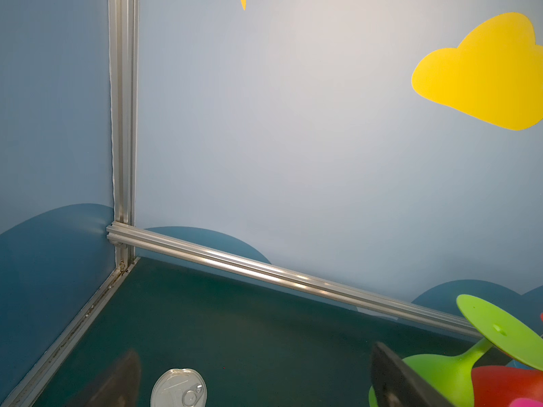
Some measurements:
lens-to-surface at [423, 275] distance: 59.7 cm
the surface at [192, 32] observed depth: 38.8 cm
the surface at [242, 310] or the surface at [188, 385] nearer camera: The surface at [188, 385]
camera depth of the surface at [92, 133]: 37.4 cm
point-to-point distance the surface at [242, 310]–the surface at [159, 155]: 36.0 cm
